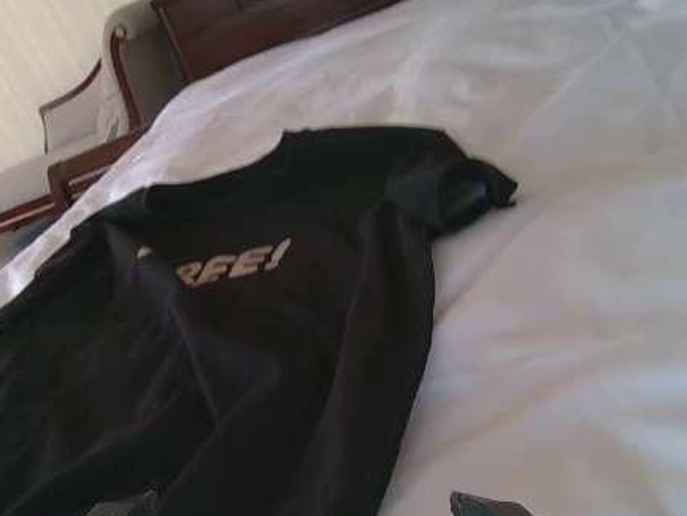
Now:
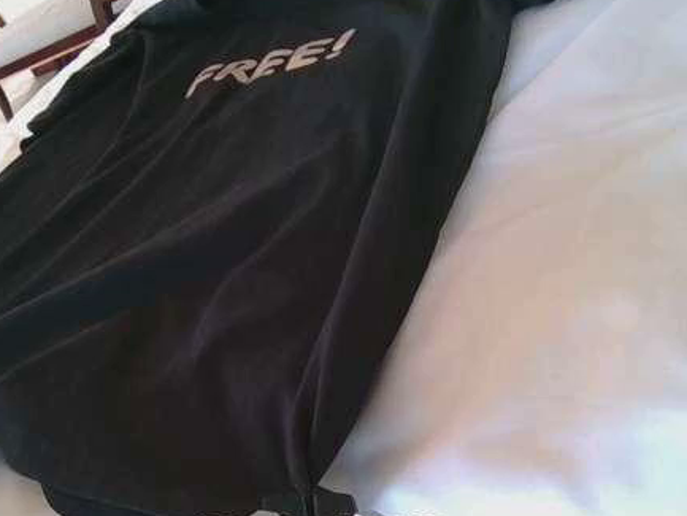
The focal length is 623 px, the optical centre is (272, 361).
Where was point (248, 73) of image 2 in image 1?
[194, 278]
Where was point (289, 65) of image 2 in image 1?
[232, 273]
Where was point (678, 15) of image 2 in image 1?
[566, 261]
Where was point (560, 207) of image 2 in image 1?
[486, 443]
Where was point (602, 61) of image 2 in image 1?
[509, 297]
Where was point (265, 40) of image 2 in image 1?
[210, 244]
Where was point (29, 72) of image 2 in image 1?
out of view
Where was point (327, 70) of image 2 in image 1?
[271, 286]
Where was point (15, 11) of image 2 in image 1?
out of view
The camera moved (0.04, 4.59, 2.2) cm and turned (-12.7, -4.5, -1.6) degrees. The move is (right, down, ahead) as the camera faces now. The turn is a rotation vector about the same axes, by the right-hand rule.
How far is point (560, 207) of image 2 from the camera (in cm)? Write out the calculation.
Same point in image 1: (486, 443)
Lens distortion: small
Corrected for the turn = (486, 443) rotated by (12.7, 4.5, 1.6) degrees = (541, 311)
Shift in y = 311 - 207 = 104 px
Pixels from centre = 311 - 361 = -50 px
Depth = (focal length * move down - pixels from centre * move ahead) / shift = (623 * 4.59 - (-50) * 2.2) / 104 = (2859.57 - (-110)) / 104 = 2969.57 / 104 = 28.6 cm
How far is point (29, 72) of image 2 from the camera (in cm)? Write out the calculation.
Same point in image 1: out of view, so can't triangulate
Depth by eye: about 431.4 cm
